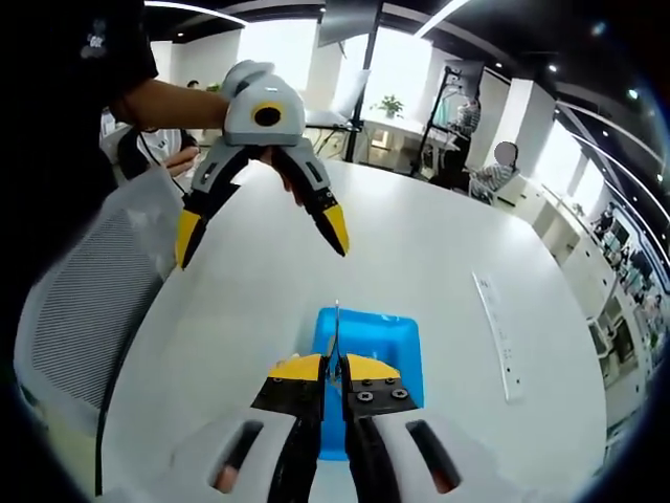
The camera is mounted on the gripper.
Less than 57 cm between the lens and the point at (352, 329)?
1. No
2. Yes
2. Yes
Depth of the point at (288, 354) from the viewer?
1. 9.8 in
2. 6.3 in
1. 9.8 in
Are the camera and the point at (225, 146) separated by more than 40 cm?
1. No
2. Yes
1. No
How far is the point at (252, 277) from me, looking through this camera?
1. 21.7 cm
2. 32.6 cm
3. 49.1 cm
2. 32.6 cm
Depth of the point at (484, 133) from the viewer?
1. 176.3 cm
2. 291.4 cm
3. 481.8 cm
2. 291.4 cm
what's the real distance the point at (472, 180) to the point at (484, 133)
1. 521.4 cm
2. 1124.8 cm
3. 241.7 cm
3. 241.7 cm
